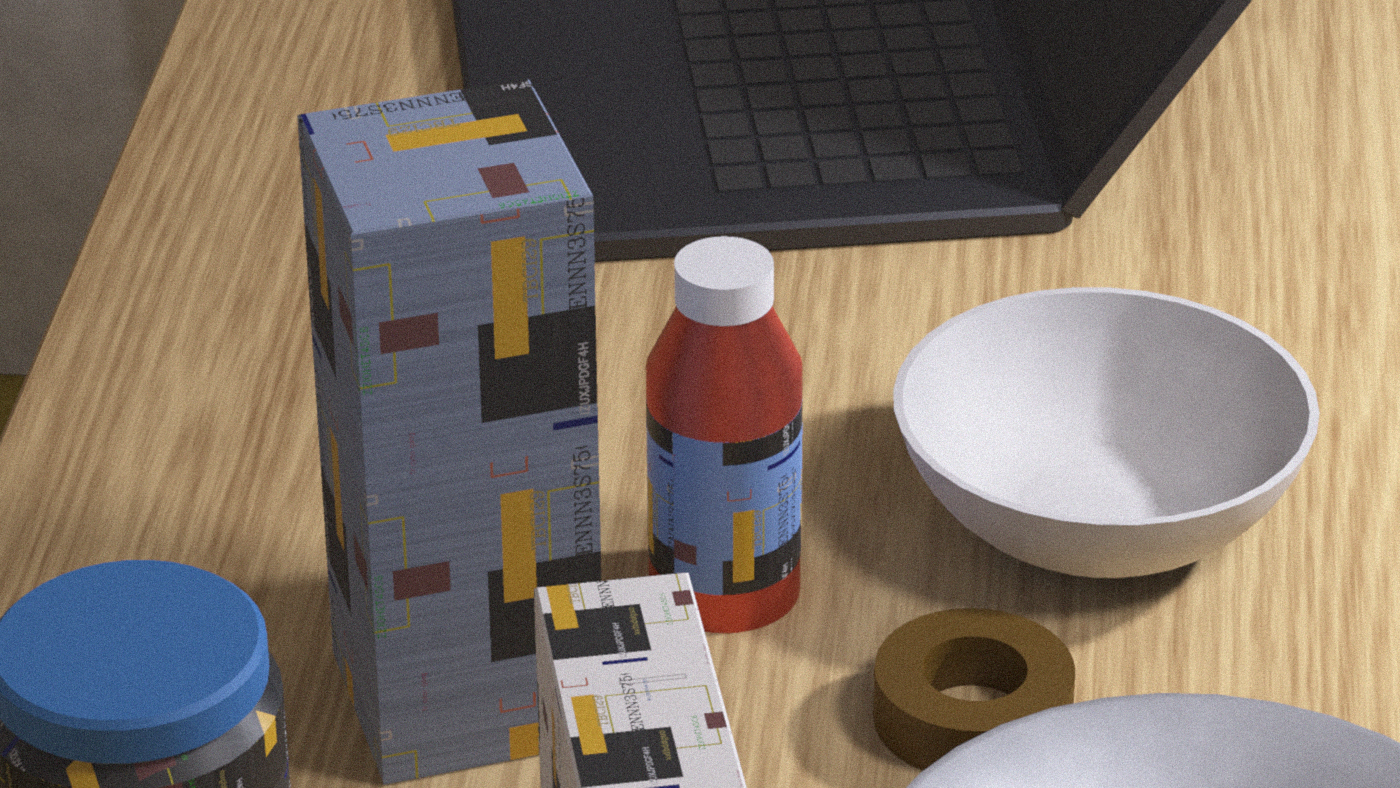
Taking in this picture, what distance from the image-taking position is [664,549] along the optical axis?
1.314 m

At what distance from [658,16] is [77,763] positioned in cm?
58.1

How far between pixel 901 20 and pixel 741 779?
26.31 inches

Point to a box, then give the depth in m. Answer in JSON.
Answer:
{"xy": [450, 409], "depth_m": 1.193}

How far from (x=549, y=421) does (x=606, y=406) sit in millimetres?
222

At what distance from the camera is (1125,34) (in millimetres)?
1525

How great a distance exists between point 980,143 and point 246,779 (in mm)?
504

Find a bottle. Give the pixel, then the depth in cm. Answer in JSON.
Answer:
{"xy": [726, 439], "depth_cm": 128.1}

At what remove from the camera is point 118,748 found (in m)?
1.116

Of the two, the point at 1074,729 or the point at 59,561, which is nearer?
the point at 1074,729

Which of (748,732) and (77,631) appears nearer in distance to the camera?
(77,631)

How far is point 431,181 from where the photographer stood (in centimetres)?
117.4

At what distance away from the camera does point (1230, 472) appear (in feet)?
4.506

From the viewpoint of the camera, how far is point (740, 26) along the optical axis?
5.314 feet

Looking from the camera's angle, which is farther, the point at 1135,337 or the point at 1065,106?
the point at 1065,106

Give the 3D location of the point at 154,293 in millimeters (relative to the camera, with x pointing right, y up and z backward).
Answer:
(-192, 35, -1488)

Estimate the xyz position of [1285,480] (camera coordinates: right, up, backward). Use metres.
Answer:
(0.182, -0.027, -1.313)

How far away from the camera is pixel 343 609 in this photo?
127.8 cm

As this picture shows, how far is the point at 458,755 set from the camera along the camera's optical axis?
1262mm
